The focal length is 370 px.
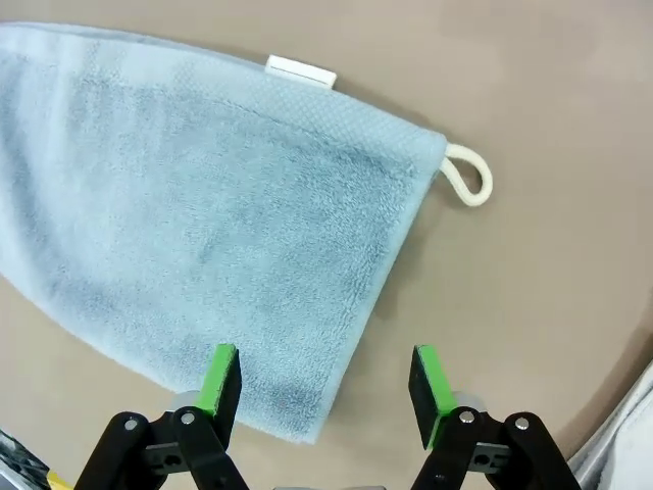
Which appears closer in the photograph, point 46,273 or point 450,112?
point 450,112

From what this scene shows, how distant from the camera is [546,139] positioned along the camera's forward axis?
0.461ft

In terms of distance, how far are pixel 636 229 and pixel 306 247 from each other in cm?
17.1

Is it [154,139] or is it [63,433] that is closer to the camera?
[154,139]

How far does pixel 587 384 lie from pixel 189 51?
10.88 inches

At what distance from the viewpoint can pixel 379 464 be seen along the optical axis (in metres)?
0.196

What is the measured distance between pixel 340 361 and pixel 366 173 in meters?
0.091

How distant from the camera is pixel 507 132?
143 millimetres

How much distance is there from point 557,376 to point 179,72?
24.8 centimetres

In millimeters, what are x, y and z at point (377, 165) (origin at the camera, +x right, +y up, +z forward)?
(21, 37, 151)

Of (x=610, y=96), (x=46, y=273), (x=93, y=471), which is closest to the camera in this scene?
(x=93, y=471)

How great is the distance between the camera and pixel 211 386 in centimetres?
11.1

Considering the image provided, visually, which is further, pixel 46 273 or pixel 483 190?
pixel 46 273

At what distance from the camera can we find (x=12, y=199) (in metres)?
0.182

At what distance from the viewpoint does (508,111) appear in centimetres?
14.0

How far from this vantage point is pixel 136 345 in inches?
7.58

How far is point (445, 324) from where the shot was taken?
16.8 cm

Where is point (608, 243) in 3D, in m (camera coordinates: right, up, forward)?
(0.141, 0.005, 0.147)

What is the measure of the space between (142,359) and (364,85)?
19.1cm

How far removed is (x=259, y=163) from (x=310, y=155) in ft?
0.077

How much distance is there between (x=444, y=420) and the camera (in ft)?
0.315

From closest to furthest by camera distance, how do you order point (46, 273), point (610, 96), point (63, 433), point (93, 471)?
1. point (93, 471)
2. point (610, 96)
3. point (46, 273)
4. point (63, 433)

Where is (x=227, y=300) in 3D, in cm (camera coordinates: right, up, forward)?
(-5.0, -2.3, 17.7)
